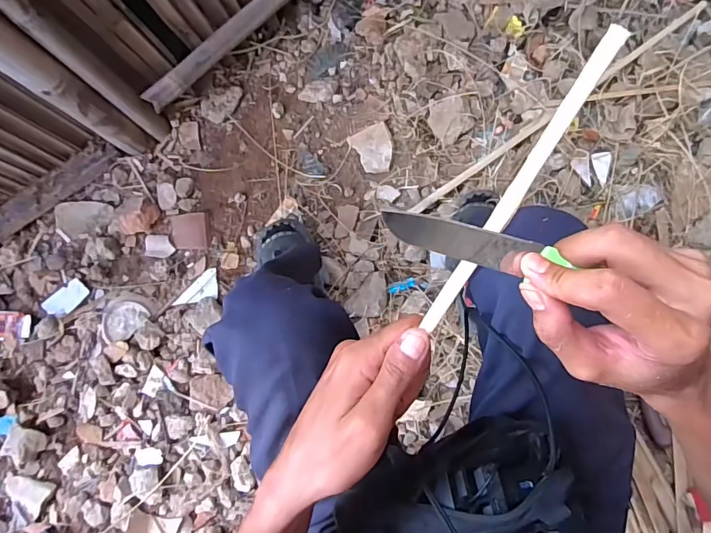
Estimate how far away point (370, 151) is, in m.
1.03
